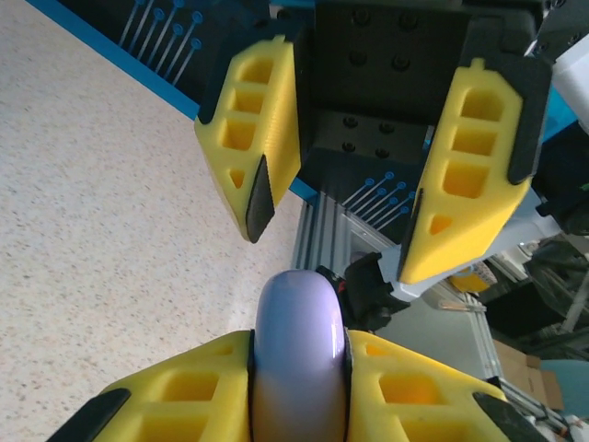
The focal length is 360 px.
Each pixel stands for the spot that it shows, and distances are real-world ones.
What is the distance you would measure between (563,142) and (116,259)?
19.69 inches

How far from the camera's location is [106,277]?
39.2 centimetres

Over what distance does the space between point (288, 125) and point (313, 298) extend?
0.231ft

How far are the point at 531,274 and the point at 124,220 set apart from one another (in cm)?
422.7

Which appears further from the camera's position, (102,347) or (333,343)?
(102,347)

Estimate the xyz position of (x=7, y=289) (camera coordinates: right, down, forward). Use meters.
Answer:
(-0.266, 0.064, 0.329)

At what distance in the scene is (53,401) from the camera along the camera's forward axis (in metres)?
0.305

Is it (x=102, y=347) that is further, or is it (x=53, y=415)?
(x=102, y=347)

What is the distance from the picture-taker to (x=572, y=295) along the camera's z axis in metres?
3.474

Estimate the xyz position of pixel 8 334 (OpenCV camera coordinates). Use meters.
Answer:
(-0.251, 0.100, 0.311)

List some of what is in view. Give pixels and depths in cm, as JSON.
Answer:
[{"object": "case", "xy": [299, 345], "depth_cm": 7.1}]

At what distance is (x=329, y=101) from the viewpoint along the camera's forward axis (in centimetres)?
15.8

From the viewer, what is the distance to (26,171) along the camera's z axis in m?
0.402

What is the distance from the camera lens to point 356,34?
129 millimetres

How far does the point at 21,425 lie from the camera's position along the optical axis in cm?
28.4

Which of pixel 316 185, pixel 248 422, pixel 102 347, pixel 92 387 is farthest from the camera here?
pixel 316 185

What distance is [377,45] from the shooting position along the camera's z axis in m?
0.130

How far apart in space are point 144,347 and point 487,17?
397 millimetres
